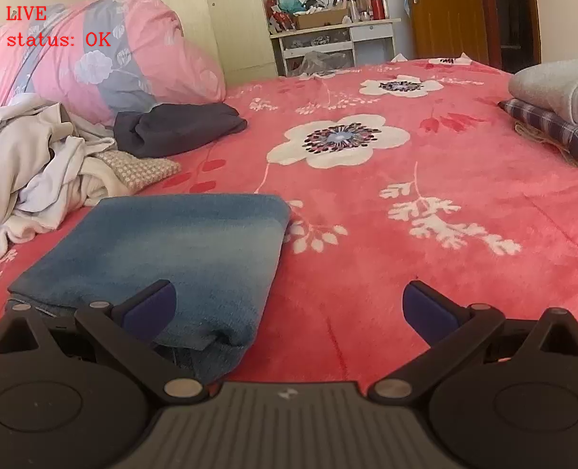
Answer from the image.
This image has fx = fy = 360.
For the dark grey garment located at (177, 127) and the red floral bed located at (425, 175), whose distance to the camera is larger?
the dark grey garment
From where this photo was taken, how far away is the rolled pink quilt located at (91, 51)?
roughly 81.2 cm
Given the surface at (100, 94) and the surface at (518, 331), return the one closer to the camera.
the surface at (518, 331)
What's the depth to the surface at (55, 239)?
roughly 47.4 cm
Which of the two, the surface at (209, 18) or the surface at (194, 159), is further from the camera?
the surface at (209, 18)
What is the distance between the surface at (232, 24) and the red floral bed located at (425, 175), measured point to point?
roughly 207.4 cm
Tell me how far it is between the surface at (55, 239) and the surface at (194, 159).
roughly 30.9 cm
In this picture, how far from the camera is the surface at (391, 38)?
roughly 201.0 cm
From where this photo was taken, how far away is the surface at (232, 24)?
roughly 197.9 cm
